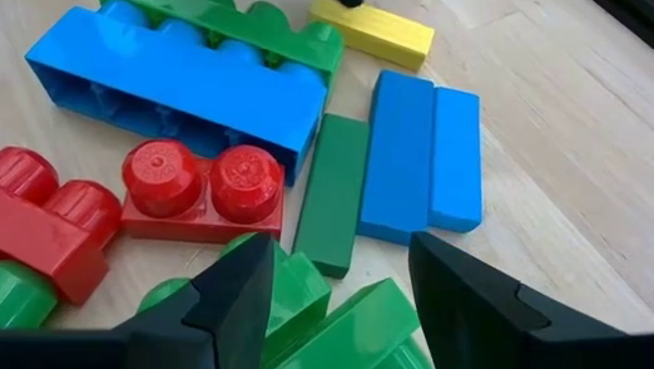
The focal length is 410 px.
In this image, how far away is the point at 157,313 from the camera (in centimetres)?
6.3

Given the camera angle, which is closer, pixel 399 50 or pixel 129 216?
pixel 129 216

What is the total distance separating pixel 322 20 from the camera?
9.10 inches

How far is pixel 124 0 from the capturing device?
191 mm

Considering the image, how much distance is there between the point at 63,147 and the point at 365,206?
0.142 meters

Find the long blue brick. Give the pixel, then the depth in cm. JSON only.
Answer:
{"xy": [169, 88], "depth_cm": 16.9}

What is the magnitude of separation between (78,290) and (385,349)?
11.1cm

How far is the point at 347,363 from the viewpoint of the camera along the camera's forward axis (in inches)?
5.08

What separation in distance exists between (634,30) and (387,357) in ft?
0.973

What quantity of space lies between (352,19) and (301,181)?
0.342 ft

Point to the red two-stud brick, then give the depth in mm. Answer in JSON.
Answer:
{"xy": [201, 187], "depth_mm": 158}

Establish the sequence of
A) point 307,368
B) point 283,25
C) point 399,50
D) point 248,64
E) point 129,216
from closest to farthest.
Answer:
1. point 307,368
2. point 129,216
3. point 248,64
4. point 283,25
5. point 399,50

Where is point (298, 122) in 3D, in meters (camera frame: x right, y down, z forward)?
(-0.012, -0.026, 0.172)

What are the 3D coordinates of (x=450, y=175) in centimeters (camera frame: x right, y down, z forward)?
(5.7, -0.4, 19.1)

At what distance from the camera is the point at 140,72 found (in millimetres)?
171

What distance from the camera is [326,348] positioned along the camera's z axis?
0.426ft

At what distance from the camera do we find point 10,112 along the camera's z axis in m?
0.186

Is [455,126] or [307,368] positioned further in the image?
[455,126]

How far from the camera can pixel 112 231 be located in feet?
0.499
